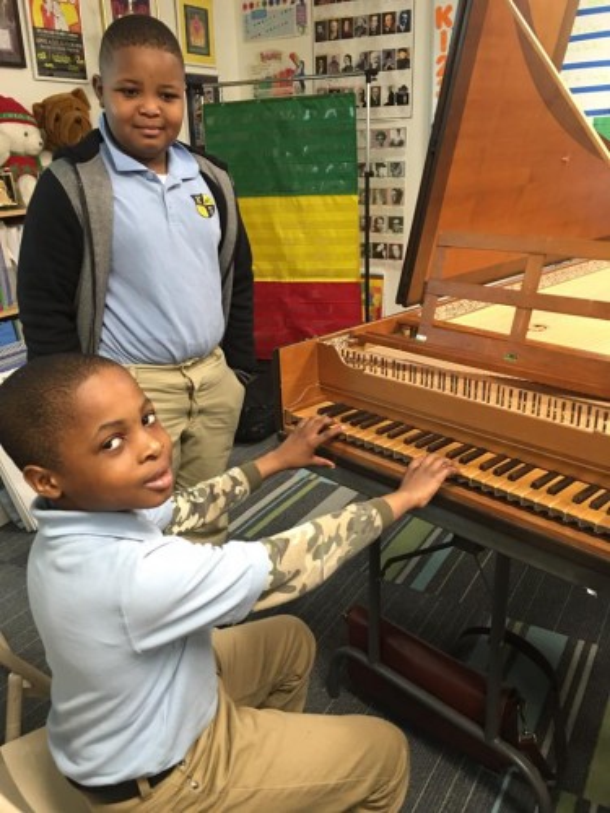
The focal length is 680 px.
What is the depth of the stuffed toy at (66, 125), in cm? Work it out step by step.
Opposite edges: (37, 125), (90, 107)
True size ≈ 27.5 cm
Apparent size = √((90 - 37)² + (125 - 107)²) = 56 px
Distance from the camera = focal length · true size / apparent size = 680 · 27.5 / 56 = 333.9 cm
